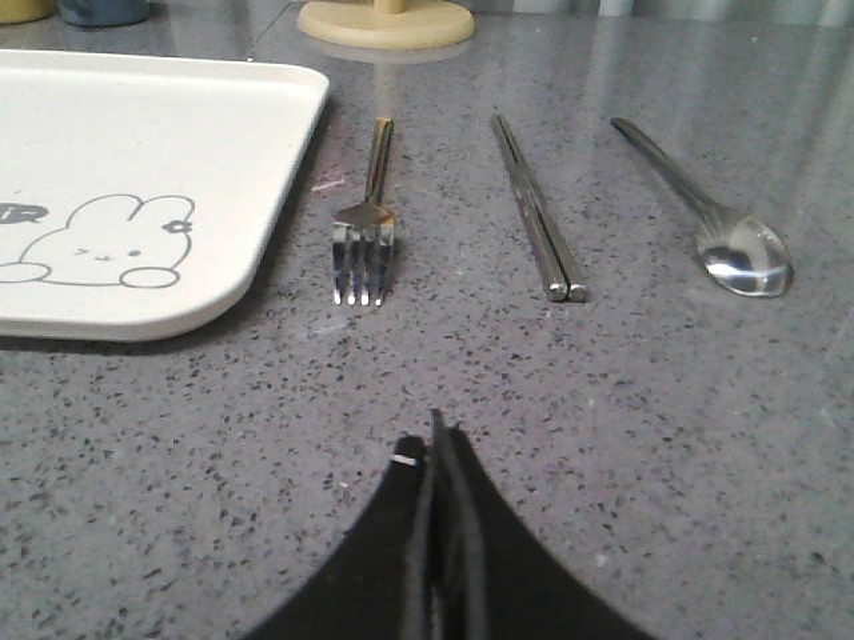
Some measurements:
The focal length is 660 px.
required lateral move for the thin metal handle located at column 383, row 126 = left
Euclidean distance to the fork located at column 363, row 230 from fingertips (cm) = 13.9
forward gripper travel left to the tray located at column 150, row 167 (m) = 0.217
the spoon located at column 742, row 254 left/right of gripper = right
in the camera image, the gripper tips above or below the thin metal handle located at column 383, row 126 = below
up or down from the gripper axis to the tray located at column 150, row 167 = up
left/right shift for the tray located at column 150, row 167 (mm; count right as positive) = -134
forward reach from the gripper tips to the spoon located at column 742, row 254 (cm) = 15.5
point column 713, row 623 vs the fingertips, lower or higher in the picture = lower
